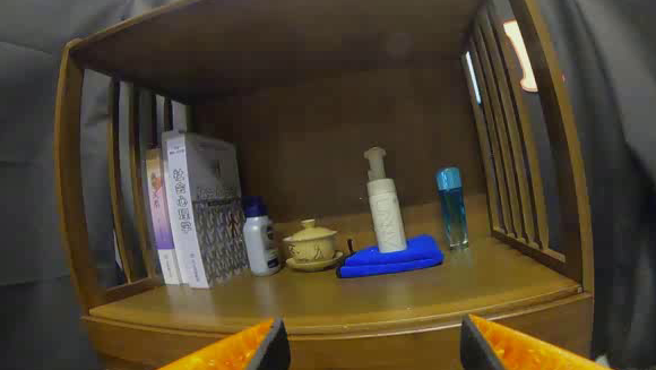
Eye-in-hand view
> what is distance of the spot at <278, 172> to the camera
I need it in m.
About 0.747 meters from the camera.
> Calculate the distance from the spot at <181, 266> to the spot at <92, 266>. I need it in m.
Best guess: 0.156 meters.
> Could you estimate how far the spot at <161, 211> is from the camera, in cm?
Roughly 56.9 centimeters.
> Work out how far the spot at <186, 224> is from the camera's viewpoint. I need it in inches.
Estimated at 21.5 inches.
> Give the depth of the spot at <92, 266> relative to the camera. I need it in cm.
It's roughly 43.1 centimeters from the lens.
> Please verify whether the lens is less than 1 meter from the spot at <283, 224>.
Yes.
